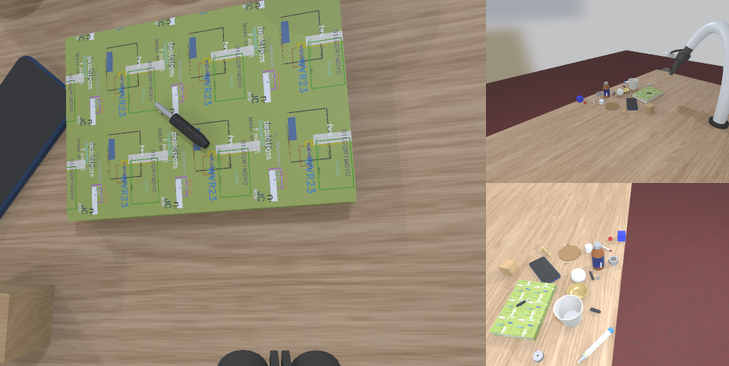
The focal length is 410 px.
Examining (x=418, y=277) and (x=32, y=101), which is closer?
(x=418, y=277)

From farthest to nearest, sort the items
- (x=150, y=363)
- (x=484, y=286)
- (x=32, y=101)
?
(x=32, y=101), (x=150, y=363), (x=484, y=286)

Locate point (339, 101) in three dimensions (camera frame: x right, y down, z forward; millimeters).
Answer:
(62, -53, 269)

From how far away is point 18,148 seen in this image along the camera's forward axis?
1.128ft

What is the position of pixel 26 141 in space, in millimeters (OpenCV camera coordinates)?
(-179, -34, 343)

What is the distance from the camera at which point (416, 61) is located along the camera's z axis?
0.281 m

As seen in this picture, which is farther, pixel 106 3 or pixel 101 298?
pixel 106 3

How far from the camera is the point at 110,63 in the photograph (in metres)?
0.314

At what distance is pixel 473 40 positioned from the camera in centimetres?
27.4

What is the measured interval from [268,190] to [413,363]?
0.144 metres

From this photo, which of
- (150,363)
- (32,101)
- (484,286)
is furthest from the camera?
(32,101)

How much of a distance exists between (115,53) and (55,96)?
6.9 cm

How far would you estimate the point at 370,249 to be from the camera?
277 millimetres

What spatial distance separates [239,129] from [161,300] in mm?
140

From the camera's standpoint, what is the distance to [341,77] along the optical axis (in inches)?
10.64

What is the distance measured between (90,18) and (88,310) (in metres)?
0.239

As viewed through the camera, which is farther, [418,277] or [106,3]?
[106,3]

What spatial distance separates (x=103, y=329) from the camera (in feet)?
1.048

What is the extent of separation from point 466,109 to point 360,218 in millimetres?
99

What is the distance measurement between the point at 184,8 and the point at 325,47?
12.4 cm

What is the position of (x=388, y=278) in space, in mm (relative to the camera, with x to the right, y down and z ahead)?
(96, 63, 273)

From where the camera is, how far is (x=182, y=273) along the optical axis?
30.8cm

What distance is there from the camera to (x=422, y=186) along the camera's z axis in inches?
10.75
